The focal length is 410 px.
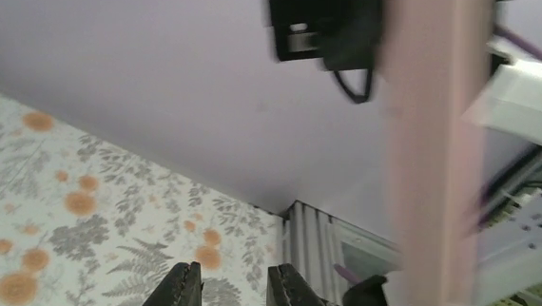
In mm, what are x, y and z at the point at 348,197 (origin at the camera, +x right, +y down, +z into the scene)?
(145, 83, 805)

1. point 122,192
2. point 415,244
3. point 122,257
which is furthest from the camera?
point 122,192

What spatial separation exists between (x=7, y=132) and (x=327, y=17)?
1.834 ft

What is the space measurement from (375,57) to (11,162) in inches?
21.07

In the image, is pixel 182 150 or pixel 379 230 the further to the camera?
pixel 379 230

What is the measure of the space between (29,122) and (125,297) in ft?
1.063

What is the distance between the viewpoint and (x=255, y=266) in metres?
0.631

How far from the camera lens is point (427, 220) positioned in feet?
0.293

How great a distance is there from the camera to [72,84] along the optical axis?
26.32 inches

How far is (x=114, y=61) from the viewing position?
64.9 cm

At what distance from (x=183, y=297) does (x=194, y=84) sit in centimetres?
62.6

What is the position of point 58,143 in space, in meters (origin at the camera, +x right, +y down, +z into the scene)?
(-0.329, -0.015, 0.605)

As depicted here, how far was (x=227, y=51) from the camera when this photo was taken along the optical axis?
0.645 m

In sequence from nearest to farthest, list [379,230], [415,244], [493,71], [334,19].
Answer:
[415,244]
[334,19]
[493,71]
[379,230]

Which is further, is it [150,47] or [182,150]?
[182,150]

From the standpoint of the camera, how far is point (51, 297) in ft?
1.428

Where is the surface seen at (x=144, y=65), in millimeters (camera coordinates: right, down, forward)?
(-208, -144, 653)

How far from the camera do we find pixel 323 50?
7.33 inches

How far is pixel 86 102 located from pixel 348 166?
483 millimetres

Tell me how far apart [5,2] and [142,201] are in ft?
1.252

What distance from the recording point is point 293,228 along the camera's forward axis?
74.9cm

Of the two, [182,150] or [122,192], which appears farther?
[182,150]

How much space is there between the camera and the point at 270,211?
77.4 centimetres
